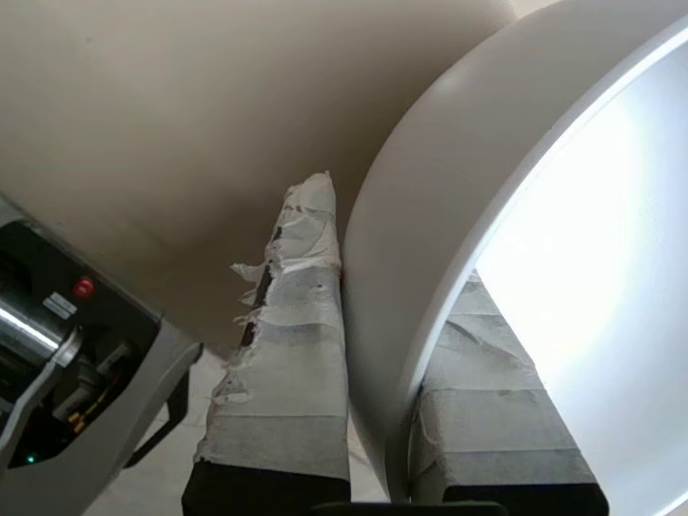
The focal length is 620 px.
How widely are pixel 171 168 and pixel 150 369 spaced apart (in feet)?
2.821

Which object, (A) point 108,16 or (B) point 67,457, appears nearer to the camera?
(A) point 108,16

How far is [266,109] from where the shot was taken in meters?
0.156

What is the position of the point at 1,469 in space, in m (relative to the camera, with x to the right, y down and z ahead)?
(-0.430, 0.265, 0.757)

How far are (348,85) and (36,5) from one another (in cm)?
7.6

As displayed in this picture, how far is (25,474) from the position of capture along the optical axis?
0.913m

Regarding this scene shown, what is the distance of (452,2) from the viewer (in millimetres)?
163

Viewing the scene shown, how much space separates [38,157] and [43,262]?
0.743 m

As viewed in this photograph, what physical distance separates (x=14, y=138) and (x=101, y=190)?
22mm

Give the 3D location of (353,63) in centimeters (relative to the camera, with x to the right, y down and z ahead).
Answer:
(0.2, -5.1, 16.0)

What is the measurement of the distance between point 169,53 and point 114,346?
0.900 meters

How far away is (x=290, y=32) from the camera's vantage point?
0.492 feet

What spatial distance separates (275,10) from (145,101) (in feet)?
0.125

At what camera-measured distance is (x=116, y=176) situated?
146mm

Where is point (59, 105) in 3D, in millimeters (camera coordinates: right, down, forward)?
(-64, -34, 135)

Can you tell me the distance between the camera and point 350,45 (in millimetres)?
158

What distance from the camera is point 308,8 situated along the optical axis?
0.489 ft

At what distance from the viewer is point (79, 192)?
14.4 centimetres

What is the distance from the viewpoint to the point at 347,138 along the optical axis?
169 millimetres
